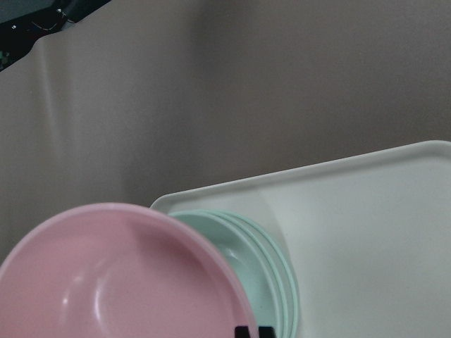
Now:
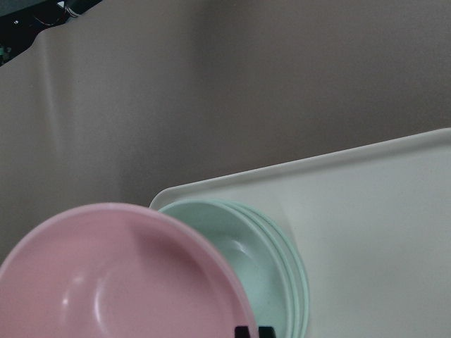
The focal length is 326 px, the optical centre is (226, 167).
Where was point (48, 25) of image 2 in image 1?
[46, 30]
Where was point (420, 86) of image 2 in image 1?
[406, 98]
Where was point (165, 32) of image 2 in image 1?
[161, 41]
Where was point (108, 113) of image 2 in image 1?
[107, 119]
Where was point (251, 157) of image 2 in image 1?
[245, 165]
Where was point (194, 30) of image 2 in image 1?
[189, 39]
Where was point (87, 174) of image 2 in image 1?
[87, 179]
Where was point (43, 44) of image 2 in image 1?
[41, 50]
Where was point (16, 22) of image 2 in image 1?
[14, 26]
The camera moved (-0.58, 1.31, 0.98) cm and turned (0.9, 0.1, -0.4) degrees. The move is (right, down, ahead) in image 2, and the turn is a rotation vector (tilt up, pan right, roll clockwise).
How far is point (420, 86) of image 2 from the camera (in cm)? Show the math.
In image 1: (406, 98)
Lens distortion: small
Without the rotation = (406, 98) rotated by (-0.9, -0.1, 0.4) degrees = (405, 105)
Shift in y = 105 − 86 = 19 px
Pixels from centre = 105 − 167 = -62 px
Depth = (focal length × move down − pixels from centre × move ahead) ÷ shift = (326 × 1.31 − (-62) × 0.98) ÷ 19 = (427.06 − (-60.76)) ÷ 19 = 487.82 ÷ 19 = 25.7 cm
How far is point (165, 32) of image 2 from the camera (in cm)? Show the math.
In image 1: (161, 41)
Lens distortion: small
Without the rotation = (161, 41) rotated by (-0.9, -0.1, 0.4) degrees = (162, 46)
Shift in y = 46 − 32 = 14 px
Pixels from centre = 46 − 167 = -121 px
Depth = (focal length × move down − pixels from centre × move ahead) ÷ shift = (326 × 1.31 − (-121) × 0.98) ÷ 14 = (427.06 − (-118.58)) ÷ 14 = 545.64 ÷ 14 = 39.0 cm
